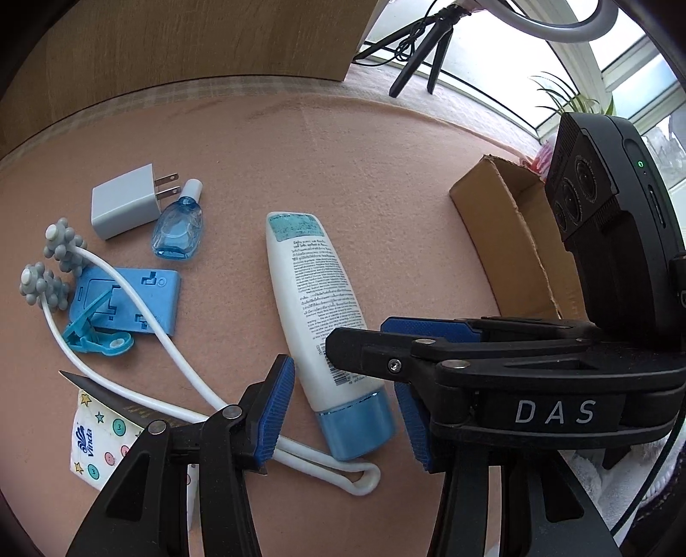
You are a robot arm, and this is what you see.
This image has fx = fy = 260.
Q: Say the depth of the white charger plug near (x=124, y=206).
(A) 11 centimetres
(B) 5 centimetres
(C) 3 centimetres
A: A
Q: Is the blue cap near (x=356, y=425) nearer the camera than the cardboard box near (x=515, y=240), or is it the reverse?
(A) the blue cap
(B) the cardboard box
A: A
Q: Looking at this photo, what's the depth of the small blue bottle near (x=178, y=232)?
(A) 27 centimetres
(B) 13 centimetres
A: B
Q: Between the pink mat near (x=343, y=150) and the cardboard box near (x=515, y=240), how far is it?
(A) 33 centimetres
(B) 17 centimetres
A: B
